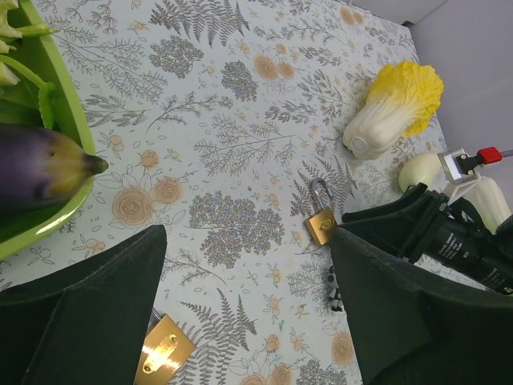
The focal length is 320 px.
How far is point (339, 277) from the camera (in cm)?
13.5
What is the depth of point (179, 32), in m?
0.399
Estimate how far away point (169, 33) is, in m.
0.390
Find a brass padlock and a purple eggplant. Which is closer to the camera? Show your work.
Brass padlock: pixel (321, 224), depth ≈ 43.4 cm
Purple eggplant: pixel (45, 168), depth ≈ 18.7 cm
Compare the depths: 18.7 < 43.4
Answer: purple eggplant
